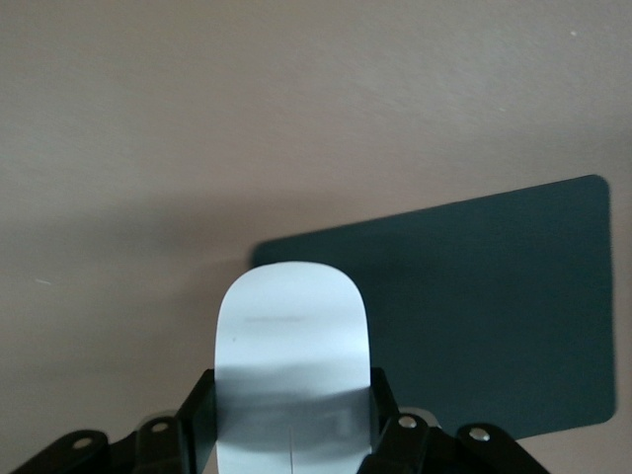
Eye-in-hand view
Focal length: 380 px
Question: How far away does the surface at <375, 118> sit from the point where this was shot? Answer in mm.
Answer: Approx. 200 mm

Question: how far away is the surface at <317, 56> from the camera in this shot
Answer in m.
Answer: Approx. 0.193 m

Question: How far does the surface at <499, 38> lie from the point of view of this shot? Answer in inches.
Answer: Approx. 7.6 in

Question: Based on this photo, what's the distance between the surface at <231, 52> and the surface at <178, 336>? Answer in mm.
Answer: Approx. 159 mm

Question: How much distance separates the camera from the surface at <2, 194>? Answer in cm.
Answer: Approx. 20.4 cm

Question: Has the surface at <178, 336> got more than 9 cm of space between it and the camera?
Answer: Yes

